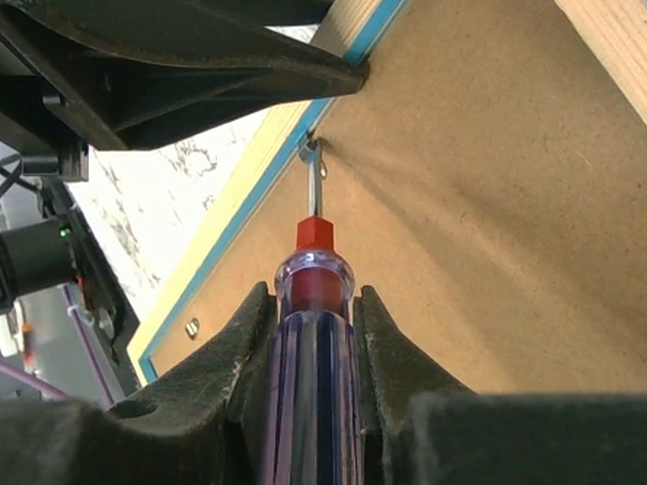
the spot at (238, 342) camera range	10.0 cm
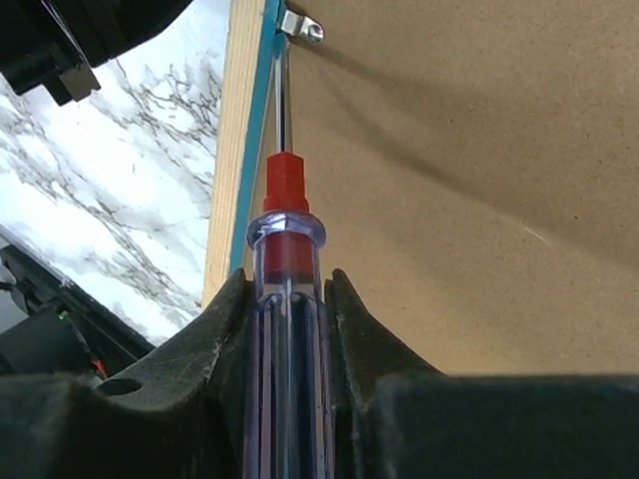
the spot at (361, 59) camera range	17.4 cm
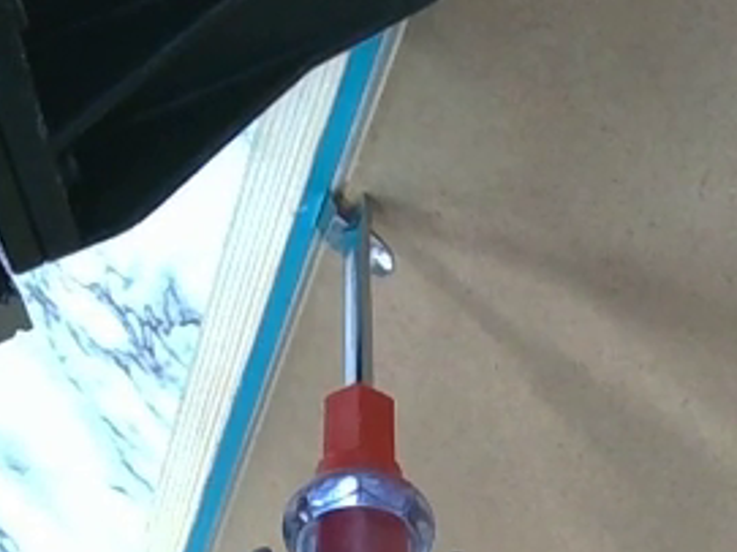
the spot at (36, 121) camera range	13.6 cm
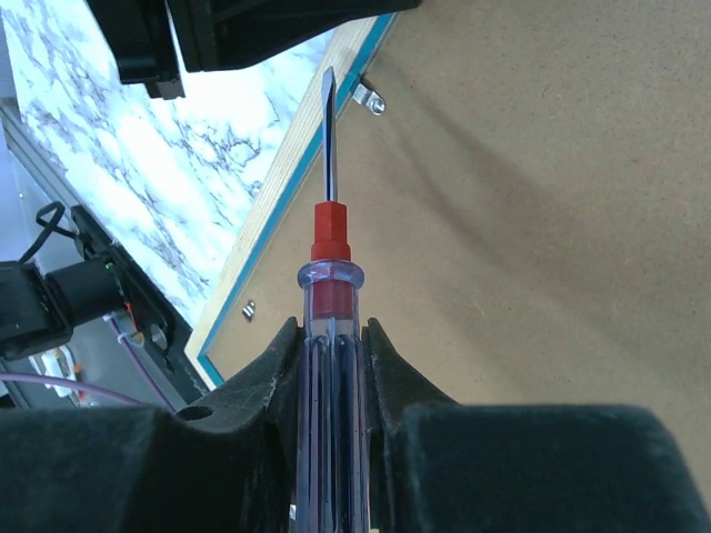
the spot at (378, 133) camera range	19.3 cm
